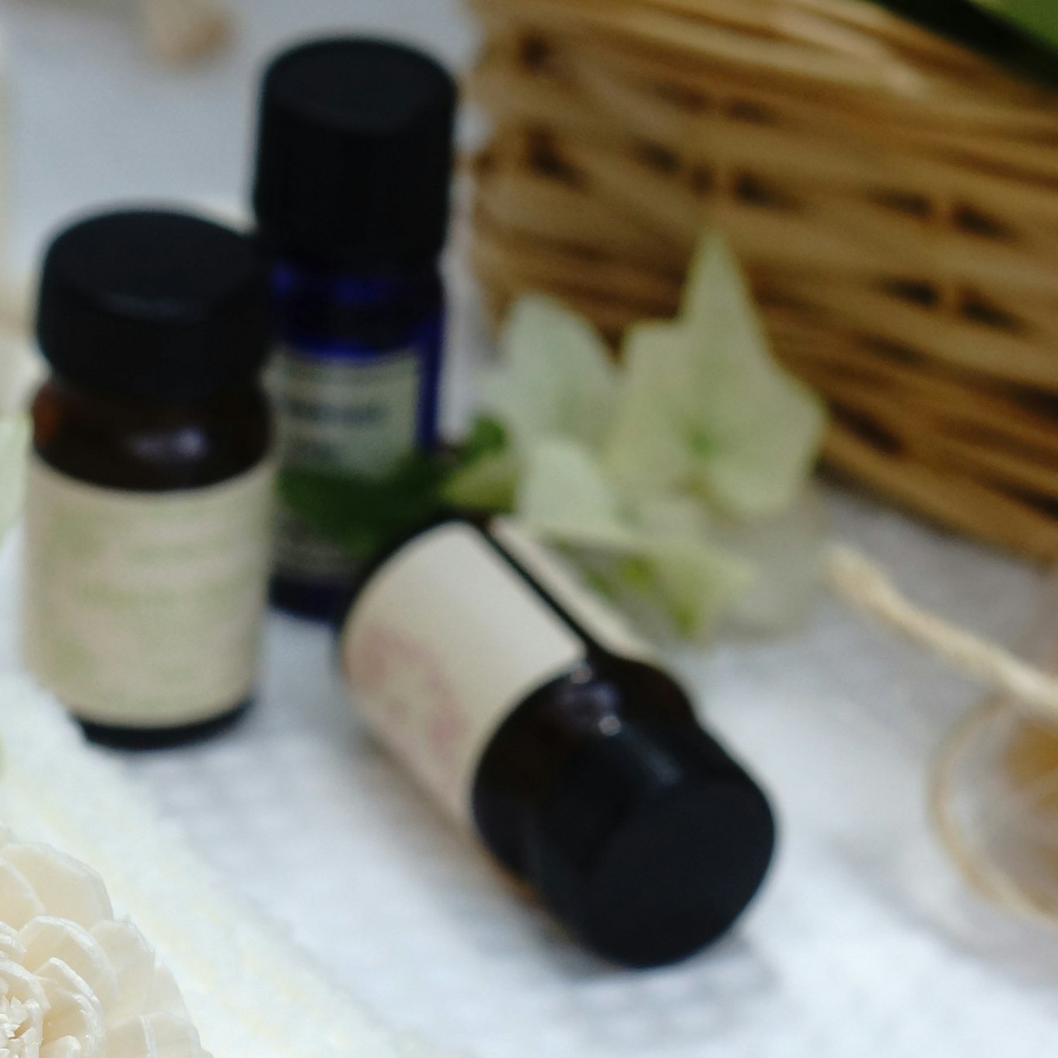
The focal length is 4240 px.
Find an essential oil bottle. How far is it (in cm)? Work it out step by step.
Pixel: (353, 286)
Opposite edges: (327, 621), (365, 39)
Size in the image = √((365 − 327)² + (621 − 39)²) = 583 px
Actual size ≈ 6.2 cm
Distance = focal length × actual size / size in the image = 4240 × 6.2 / 583 = 45.1 cm
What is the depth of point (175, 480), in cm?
43.3
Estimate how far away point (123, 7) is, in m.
0.58
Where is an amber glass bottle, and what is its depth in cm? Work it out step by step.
Pixel: (150, 479)
Opposite edges: (143, 744), (156, 213)
Size in the image = √((156 − 143)² + (744 − 213)²) = 531 px
Actual size ≈ 5.5 cm
Distance = focal length × actual size / size in the image = 4240 × 5.5 / 531 = 43.9 cm
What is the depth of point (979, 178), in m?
0.45
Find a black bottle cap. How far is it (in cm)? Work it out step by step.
Pixel: (649, 840)
Opposite edges: (602, 957), (697, 719)
Size in the image = √((697 − 602)² + (957 − 719)²) = 256 px
Actual size ≈ 2.6 cm
Distance = focal length × actual size / size in the image = 4240 × 2.6 / 256 = 43.1 cm
